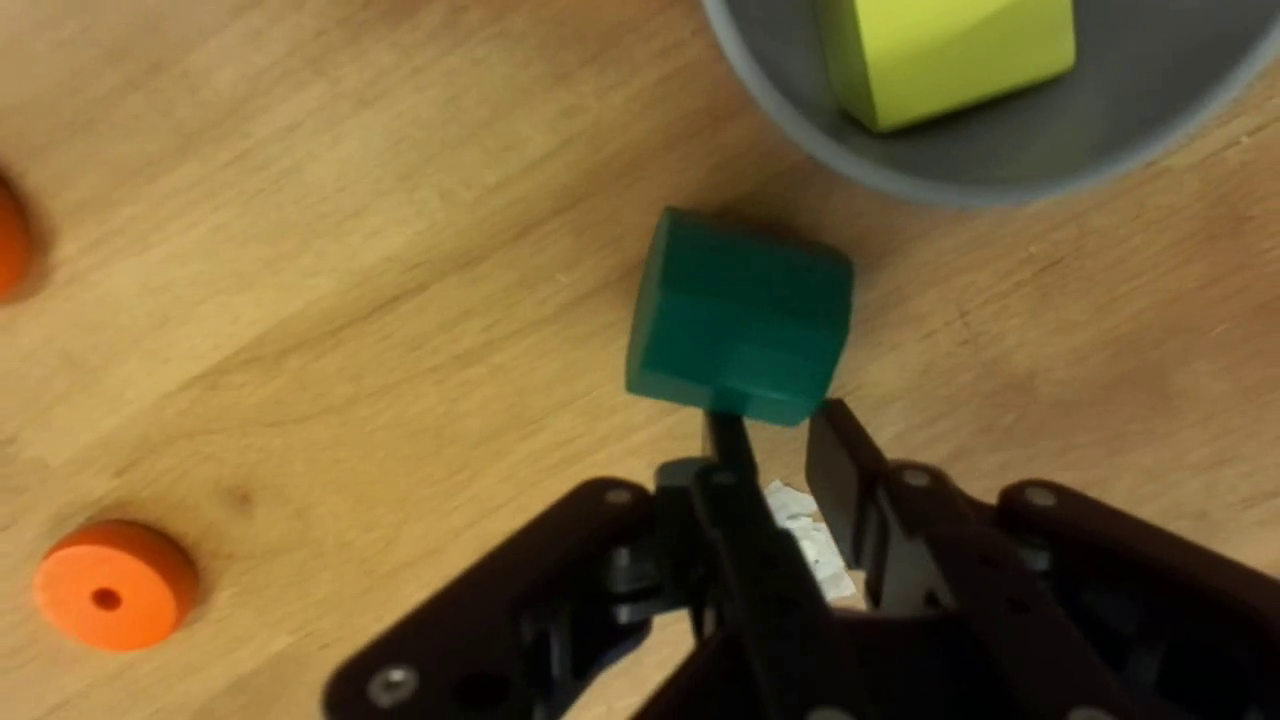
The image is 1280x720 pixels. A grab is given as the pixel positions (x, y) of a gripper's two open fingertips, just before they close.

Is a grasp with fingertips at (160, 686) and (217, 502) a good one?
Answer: No

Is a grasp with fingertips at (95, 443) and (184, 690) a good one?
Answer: Yes

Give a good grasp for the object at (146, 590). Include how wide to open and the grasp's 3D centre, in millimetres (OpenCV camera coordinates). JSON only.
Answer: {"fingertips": [[24, 511], [222, 639]], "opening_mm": 59, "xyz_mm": [-138, 57, 197]}

